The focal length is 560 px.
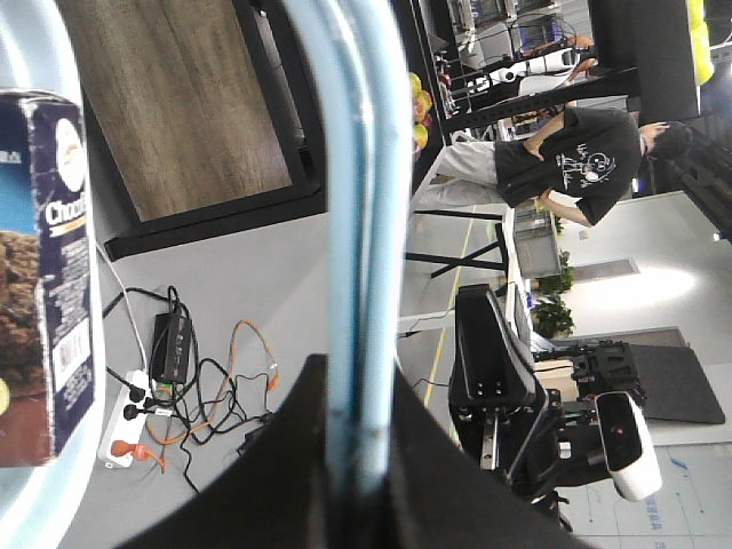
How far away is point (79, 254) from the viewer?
0.765ft

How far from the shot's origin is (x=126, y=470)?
132.8 cm

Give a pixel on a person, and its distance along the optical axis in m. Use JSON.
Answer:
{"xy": [572, 160], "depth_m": 2.763}

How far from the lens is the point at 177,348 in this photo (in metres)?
1.472

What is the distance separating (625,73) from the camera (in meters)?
1.416

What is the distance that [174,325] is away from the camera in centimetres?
147.6

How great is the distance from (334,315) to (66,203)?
6.85 inches

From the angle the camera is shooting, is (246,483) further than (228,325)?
No

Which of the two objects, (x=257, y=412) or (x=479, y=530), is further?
(x=257, y=412)

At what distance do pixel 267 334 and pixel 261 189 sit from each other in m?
0.925

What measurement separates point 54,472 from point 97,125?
3.790 feet

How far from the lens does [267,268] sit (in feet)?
6.970

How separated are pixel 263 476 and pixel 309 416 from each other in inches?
0.67

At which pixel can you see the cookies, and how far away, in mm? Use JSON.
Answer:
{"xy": [52, 263], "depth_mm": 214}

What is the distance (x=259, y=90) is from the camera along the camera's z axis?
1.111m

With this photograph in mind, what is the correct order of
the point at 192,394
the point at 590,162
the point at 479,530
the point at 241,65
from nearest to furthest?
the point at 479,530, the point at 241,65, the point at 192,394, the point at 590,162

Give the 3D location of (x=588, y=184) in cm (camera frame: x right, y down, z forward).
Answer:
(117.6, -32.3, 282.7)

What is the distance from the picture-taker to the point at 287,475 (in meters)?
0.072

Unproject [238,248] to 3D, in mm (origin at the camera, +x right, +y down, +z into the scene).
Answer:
(-394, -2, 1952)
